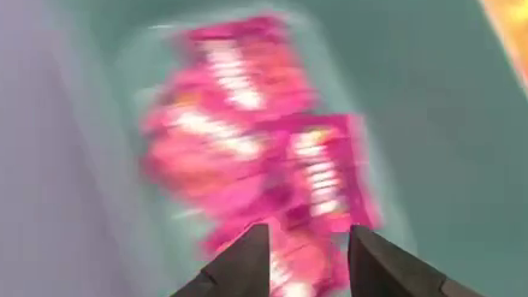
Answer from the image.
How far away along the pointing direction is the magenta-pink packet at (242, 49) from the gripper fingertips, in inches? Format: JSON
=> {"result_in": 7.3}
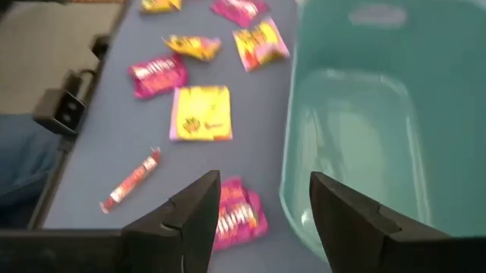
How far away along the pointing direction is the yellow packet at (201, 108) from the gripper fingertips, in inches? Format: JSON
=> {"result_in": 9.0}
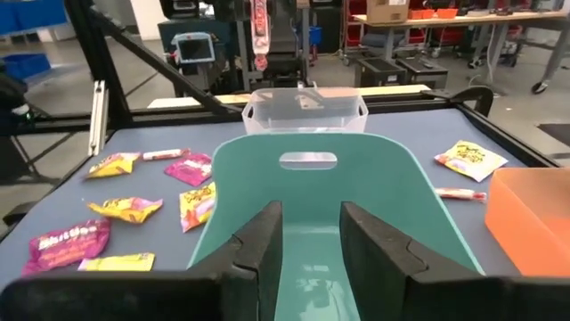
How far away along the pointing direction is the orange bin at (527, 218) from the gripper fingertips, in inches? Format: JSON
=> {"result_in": 5.2}
